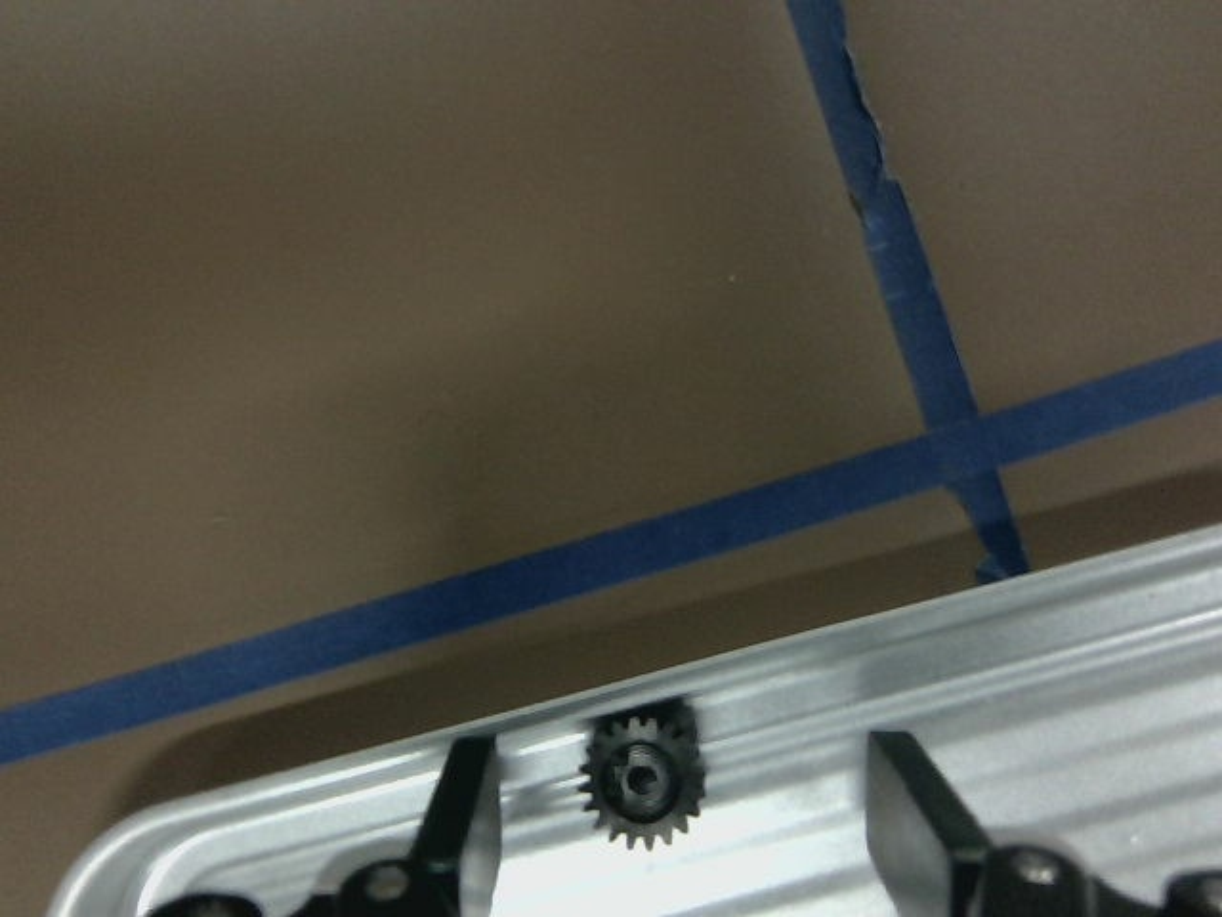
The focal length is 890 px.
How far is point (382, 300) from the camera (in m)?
0.171
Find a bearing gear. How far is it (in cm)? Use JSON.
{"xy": [642, 765], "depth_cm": 15.1}
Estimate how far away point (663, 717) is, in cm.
15.5
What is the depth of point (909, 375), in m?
0.165
